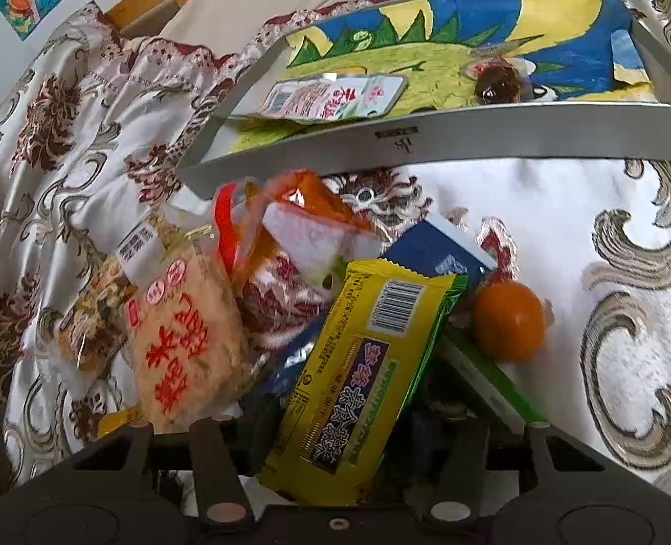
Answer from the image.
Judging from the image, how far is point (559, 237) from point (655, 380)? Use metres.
0.079
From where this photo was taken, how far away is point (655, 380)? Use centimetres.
10.8
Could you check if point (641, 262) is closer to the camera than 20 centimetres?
yes
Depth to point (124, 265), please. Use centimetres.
22.7
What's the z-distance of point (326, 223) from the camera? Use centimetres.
16.5
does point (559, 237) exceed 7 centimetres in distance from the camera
yes
